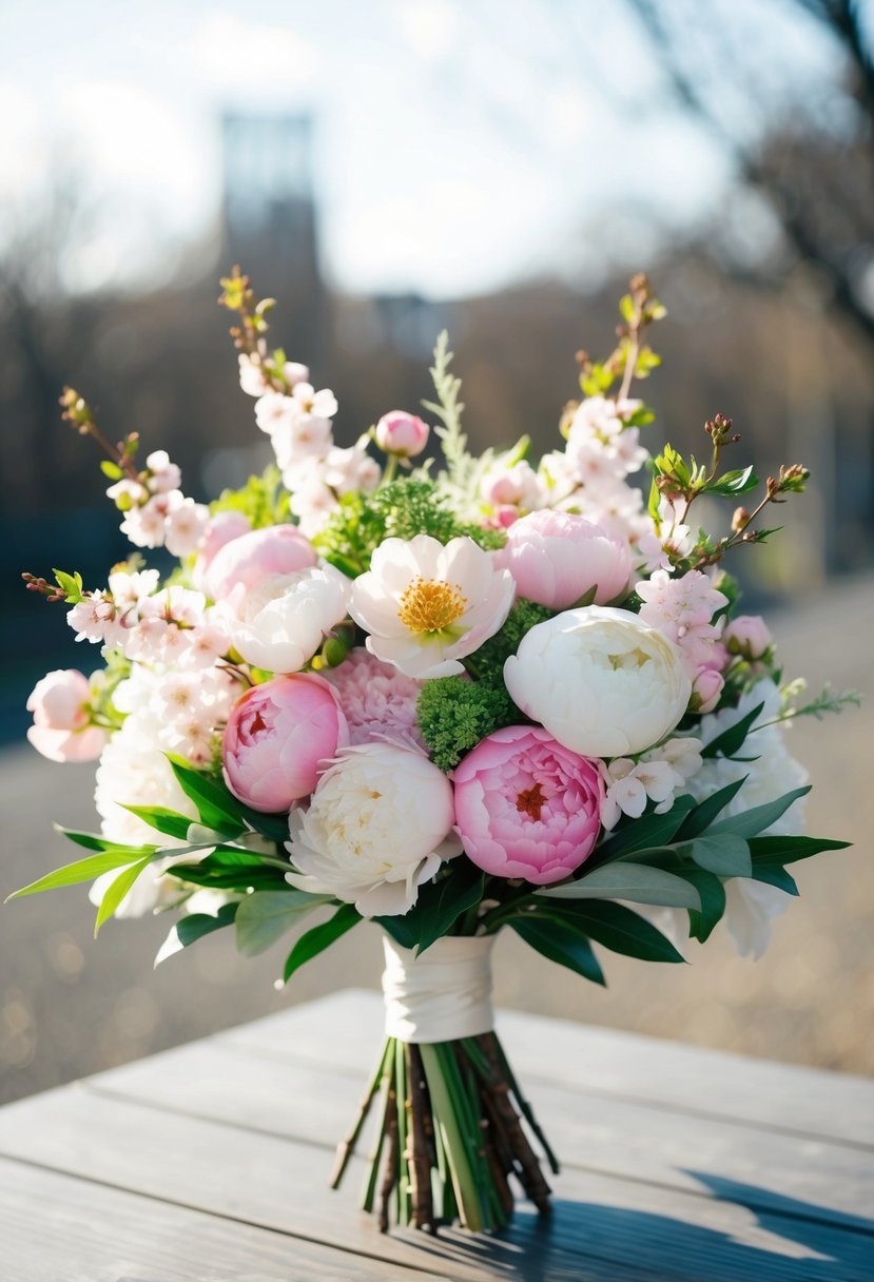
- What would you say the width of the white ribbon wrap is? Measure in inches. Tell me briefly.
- That'd be about 2.2 in.
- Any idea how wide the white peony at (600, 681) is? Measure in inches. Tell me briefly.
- Looks like 3.1 in.
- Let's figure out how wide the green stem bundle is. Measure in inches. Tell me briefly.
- Something like 3.9 in.
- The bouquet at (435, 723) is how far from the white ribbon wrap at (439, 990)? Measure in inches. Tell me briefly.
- Looks like 6.5 in.
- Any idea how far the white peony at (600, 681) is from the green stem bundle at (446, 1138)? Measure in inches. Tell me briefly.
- Roughly 10.5 in.
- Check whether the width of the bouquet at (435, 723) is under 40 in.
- Yes.
